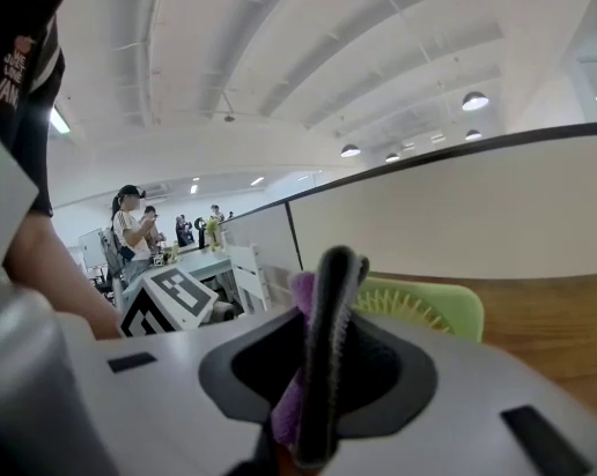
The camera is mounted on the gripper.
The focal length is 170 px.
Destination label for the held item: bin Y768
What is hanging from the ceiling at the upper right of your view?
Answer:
Dome-shaped lamps
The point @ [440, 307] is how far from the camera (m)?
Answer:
0.09
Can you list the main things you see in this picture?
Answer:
Gripper, purple and grey cloth, green basket, people, white chair, marker block, ceiling lamps, partition
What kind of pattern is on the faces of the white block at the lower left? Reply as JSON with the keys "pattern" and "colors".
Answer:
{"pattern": "square fiducial marker", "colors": ["black", "white"]}
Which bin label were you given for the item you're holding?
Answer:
The item should go to bin Y768.
